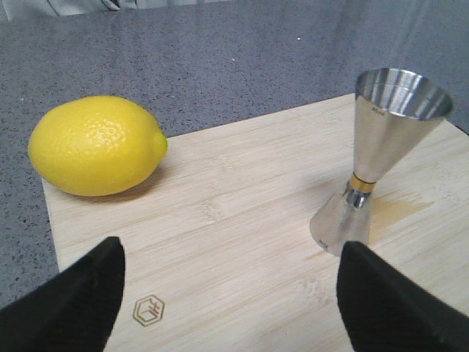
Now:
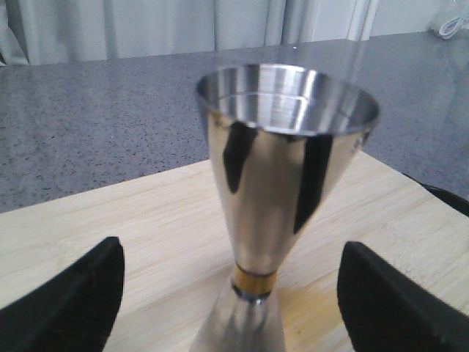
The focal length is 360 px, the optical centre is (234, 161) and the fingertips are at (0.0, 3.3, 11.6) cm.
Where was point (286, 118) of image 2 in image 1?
[398, 100]
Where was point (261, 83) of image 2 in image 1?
[388, 79]
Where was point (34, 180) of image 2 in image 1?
[179, 113]
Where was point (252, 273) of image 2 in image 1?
[363, 181]
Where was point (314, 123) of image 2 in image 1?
[415, 105]
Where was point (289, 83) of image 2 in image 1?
[405, 80]
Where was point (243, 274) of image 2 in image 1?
[358, 180]
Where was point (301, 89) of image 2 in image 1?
[411, 84]
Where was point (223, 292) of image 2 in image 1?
[340, 191]
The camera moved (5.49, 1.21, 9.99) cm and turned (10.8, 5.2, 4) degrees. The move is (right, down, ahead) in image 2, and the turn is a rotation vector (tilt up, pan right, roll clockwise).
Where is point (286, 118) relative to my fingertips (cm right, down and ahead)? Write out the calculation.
In image 1: (398, 100)
Lens distortion: small
Corrected for the turn = (398, 100) rotated by (-10.8, -5.2, -4) degrees = (356, 160)
Disparity in x = 356 - 286 = 70 px
Pixels from centre = 356 - 234 = 122 px
Depth = (focal length · move right - pixels from centre · move ahead) / disparity = (360 · 5.49 - 122 · 9.99) / 70 = (1976.4 - 1218.78) / 70 = 757.62 / 70 = 10.8 cm
Right of the camera = (x - centre x) · depth / focal length = (286 - 234) · 10.8 / 360 = 1.6 cm
Down from the camera = (y - centre y) · depth / focal length = (118 - 161) · 10.8 / 360 = -1.3 cm
Offset = (right, down, depth) - fingertips = (1.6, -1.3, 10.8) - (0.0, 3.3, 11.6) = (1.6, -4.6, -0.8) cm
Between the fingers? no
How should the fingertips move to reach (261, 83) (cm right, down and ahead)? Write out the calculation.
In image 1: (388, 79)
Lens distortion: small
Corrected for the turn = (388, 79) rotated by (-10.8, -5.2, -4) degrees = (344, 141)
Disparity in x = 344 - 261 = 83 px
Pixels from centre = 344 - 234 = 110 px
Depth = (focal length · move right - pixels from centre · move ahead) / disparity = (360 · 5.49 - 110 · 9.99) / 83 = (1976.4 - 1098.9) / 83 = 877.5 / 83 = 10.6 cm
Right of the camera = (x - centre x) · depth / focal length = (261 - 234) · 10.6 / 360 = 0.8 cm
Down from the camera = (y - centre y) · depth / focal length = (83 - 161) · 10.6 / 360 = -2.3 cm
Offset = (right, down, depth) - fingertips = (0.8, -2.3, 10.6) - (0.0, 3.3, 11.6) = (0.8, -5.6, -1.0) cm
Between the fingers? no
